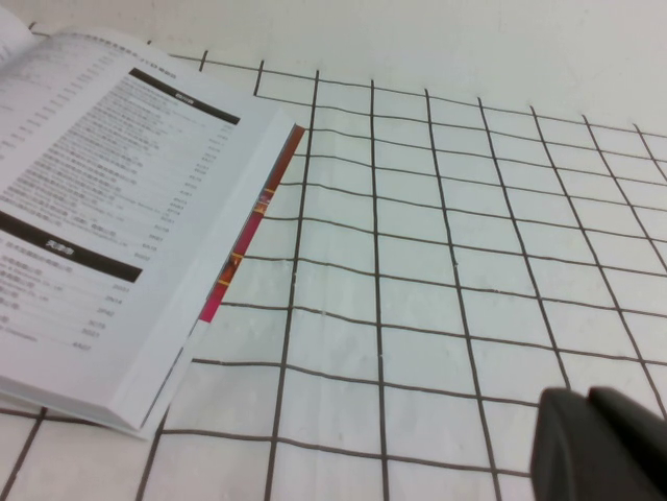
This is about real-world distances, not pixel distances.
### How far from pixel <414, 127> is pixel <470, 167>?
0.062 m

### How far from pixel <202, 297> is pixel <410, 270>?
0.125 m

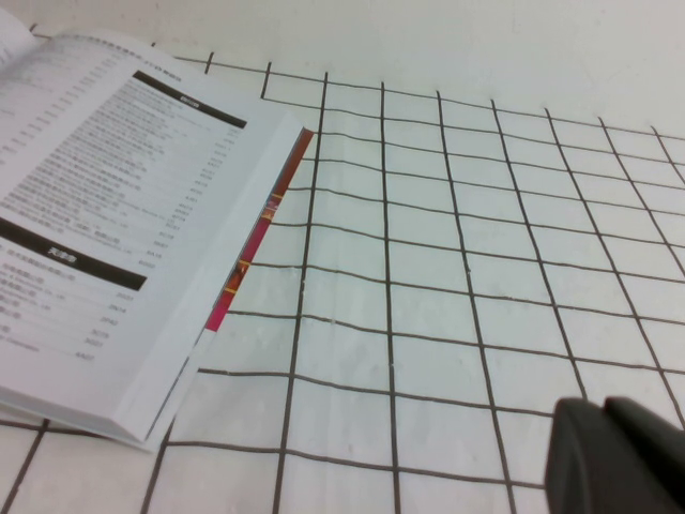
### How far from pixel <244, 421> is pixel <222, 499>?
0.037 m

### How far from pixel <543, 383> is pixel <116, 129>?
0.285 m

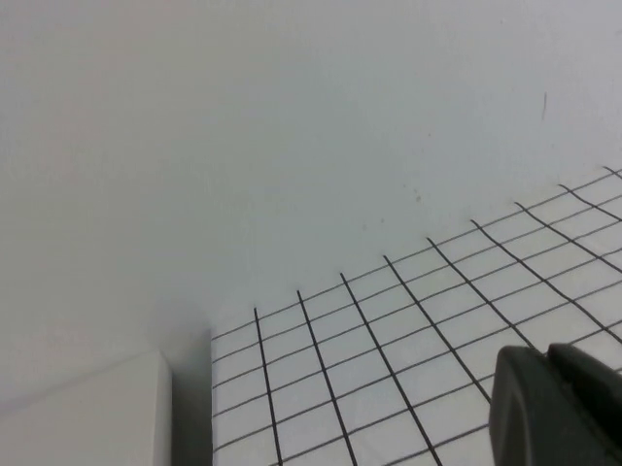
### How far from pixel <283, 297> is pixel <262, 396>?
0.165 m

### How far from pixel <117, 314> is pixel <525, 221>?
0.448 m

